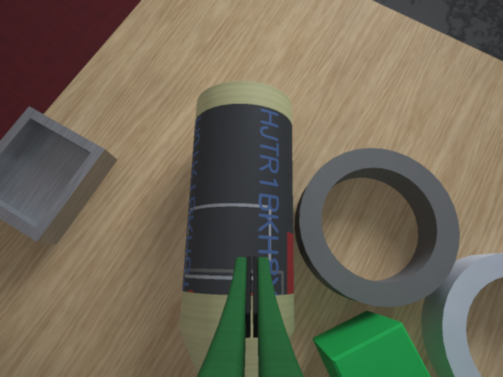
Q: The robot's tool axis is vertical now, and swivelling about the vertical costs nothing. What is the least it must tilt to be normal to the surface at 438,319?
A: 90 degrees.
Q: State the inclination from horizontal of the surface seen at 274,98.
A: 36 degrees.
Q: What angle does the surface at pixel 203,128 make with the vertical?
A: 43 degrees.
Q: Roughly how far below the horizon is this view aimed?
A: 75 degrees.
